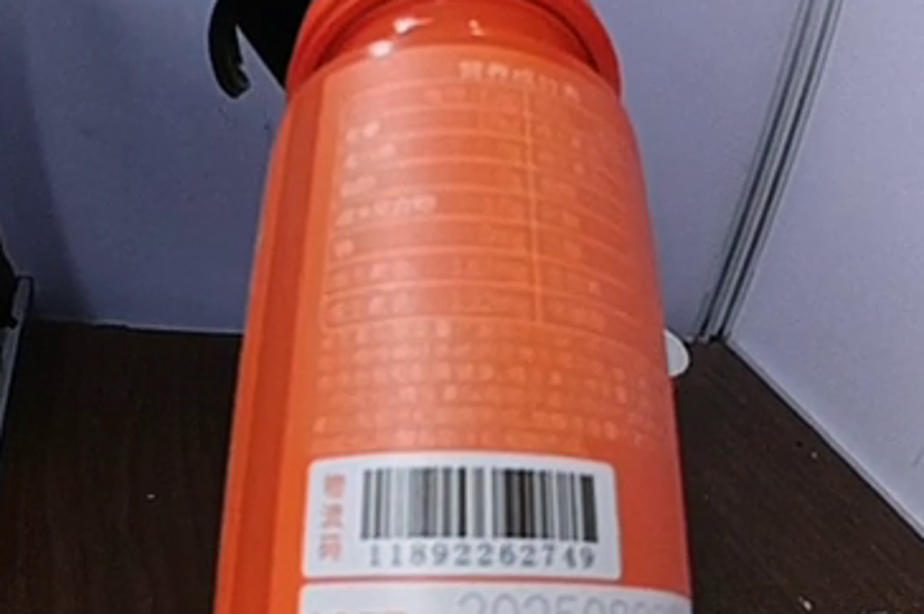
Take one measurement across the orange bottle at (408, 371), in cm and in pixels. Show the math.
Real size ≈ 4.3 cm
Opposite edges: (242, 371), (663, 371)
Size in pixels = 663 - 242 = 421 px
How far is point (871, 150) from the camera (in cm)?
76.9
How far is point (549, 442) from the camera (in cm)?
7.2
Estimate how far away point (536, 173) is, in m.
0.088
